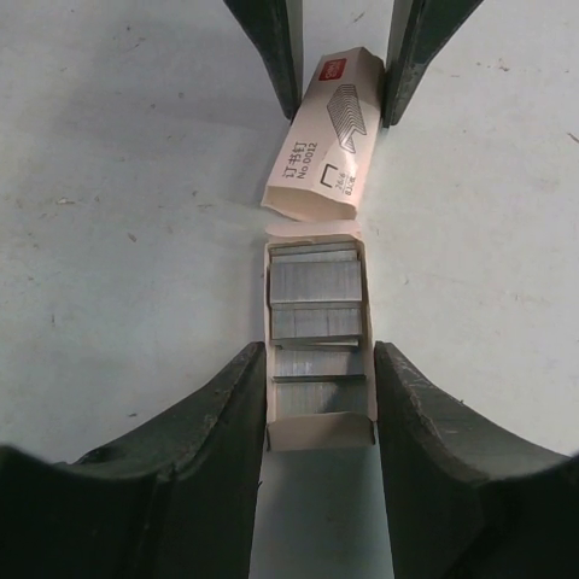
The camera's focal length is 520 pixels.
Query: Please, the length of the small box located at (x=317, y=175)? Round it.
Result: around 6 cm
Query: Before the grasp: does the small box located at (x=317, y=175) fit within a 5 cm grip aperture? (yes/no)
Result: yes
